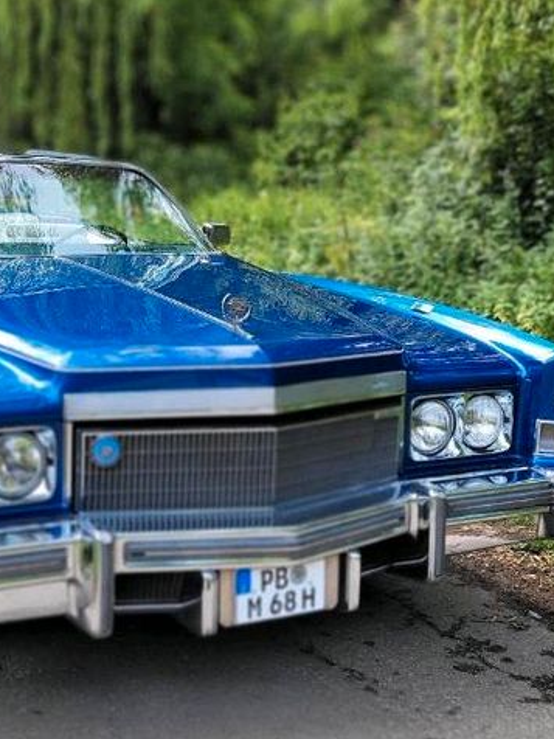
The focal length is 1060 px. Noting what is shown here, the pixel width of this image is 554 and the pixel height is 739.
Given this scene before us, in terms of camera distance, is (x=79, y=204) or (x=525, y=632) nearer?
(x=525, y=632)

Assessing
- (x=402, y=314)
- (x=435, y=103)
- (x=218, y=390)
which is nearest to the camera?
(x=218, y=390)

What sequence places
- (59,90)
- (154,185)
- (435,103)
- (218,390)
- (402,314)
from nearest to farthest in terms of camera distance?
(218,390) < (402,314) < (154,185) < (435,103) < (59,90)

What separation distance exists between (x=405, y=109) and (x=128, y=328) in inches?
351

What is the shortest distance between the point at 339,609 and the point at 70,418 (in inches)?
48.3

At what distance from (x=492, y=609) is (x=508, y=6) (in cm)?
476

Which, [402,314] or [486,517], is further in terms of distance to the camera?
[402,314]

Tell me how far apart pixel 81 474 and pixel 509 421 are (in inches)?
63.8

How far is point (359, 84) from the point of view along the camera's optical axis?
1401 centimetres

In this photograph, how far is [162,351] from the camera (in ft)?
10.2

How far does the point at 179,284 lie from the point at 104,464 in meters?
1.15

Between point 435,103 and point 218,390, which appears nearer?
point 218,390

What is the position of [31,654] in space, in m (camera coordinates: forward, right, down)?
(3.56, -0.82, 0.95)

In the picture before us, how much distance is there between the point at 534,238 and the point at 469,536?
4.83 metres

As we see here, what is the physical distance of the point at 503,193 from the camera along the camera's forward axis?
27.1 ft

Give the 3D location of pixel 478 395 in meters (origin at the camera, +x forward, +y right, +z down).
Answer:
(3.81, 0.70, 0.08)

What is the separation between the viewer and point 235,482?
3145mm

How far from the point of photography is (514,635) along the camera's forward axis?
396 centimetres

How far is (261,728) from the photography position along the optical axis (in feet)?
10.6

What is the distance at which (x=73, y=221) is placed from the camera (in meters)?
4.72

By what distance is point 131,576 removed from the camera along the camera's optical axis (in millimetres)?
3099

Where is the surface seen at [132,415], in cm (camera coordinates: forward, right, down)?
(300, -41, 13)

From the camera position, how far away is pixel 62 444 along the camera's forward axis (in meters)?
3.01
